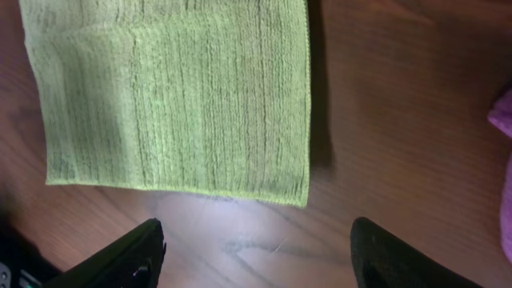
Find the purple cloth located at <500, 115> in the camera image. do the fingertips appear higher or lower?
lower

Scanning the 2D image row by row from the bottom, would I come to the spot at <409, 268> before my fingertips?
yes

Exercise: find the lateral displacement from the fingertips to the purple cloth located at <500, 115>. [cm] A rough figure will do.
right: 15 cm

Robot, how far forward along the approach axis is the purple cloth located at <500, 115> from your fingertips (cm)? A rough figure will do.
8 cm

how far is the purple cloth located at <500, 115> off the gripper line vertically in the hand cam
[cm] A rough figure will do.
up: 2 cm

